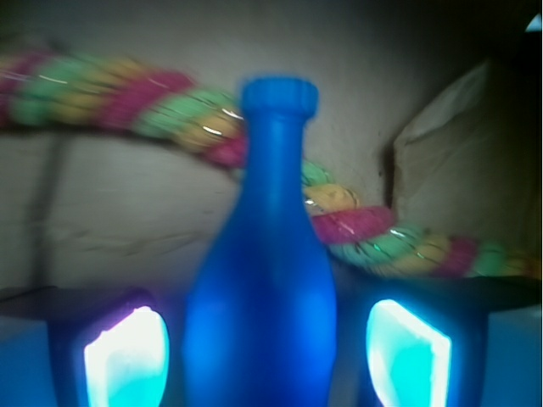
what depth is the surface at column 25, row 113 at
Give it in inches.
2.6
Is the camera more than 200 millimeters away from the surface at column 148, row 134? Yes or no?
no
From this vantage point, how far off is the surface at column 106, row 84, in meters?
0.068
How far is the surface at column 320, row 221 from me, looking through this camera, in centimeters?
7.4
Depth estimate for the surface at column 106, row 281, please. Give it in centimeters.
7.6
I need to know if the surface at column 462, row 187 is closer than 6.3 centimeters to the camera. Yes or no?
no
